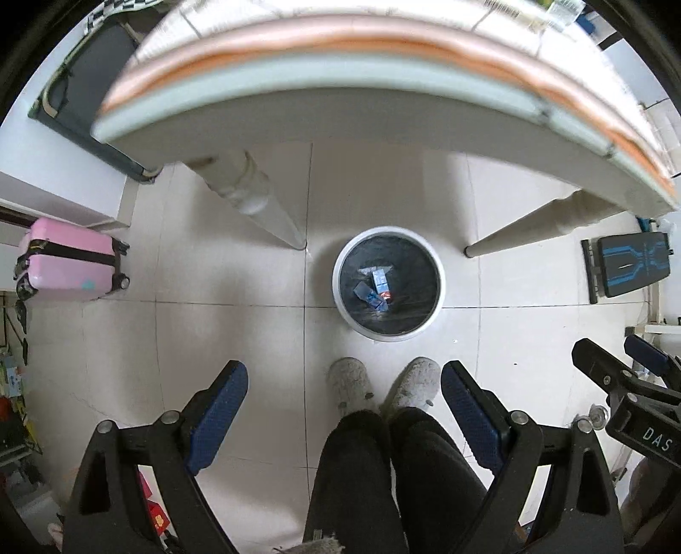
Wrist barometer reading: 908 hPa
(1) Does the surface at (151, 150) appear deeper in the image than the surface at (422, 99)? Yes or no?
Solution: yes
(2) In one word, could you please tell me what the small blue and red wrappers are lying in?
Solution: Bin
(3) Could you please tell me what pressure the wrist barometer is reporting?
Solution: The wrist barometer is reporting 908 hPa.
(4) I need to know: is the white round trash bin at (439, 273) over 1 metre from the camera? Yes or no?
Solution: no
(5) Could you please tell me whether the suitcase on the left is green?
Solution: No, the suitcase is pink.
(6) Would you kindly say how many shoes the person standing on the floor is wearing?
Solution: The person is wearing two shoes.
